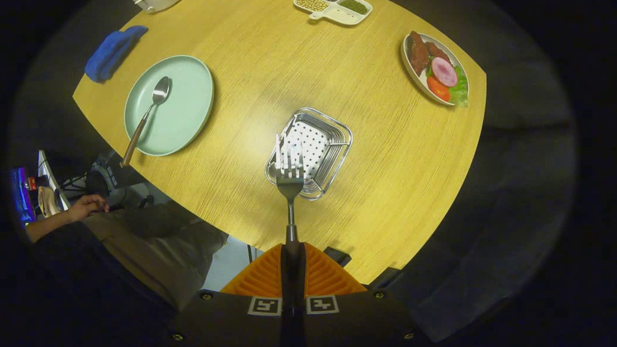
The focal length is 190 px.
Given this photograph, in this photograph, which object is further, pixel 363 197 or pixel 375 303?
pixel 363 197

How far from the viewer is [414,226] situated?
34.7 cm

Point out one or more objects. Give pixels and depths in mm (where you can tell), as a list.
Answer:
- blue cloth (112, 51)
- wire cutlery holder (326, 151)
- pale green plate (183, 111): 271 mm
- fork (291, 176)
- spoon (148, 114): 249 mm

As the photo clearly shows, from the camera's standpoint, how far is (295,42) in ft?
0.912

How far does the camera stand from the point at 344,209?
33.2 cm

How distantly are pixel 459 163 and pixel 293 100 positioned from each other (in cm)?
37.5

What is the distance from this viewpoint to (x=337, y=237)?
34.0 cm

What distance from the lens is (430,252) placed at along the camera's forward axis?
0.366 metres

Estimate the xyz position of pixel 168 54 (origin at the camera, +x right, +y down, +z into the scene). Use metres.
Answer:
(-0.293, -0.293, 0.252)

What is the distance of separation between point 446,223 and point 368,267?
213 millimetres

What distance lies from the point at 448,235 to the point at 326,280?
1.441 feet

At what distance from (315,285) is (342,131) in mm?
272

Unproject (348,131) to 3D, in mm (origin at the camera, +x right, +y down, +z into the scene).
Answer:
(67, -78, 309)

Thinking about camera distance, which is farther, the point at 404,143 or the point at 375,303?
the point at 404,143

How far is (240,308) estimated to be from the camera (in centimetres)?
5.8

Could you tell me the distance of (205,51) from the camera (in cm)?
26.5

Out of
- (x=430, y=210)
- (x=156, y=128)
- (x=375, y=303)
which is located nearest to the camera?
(x=375, y=303)

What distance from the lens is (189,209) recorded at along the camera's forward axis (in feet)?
0.960
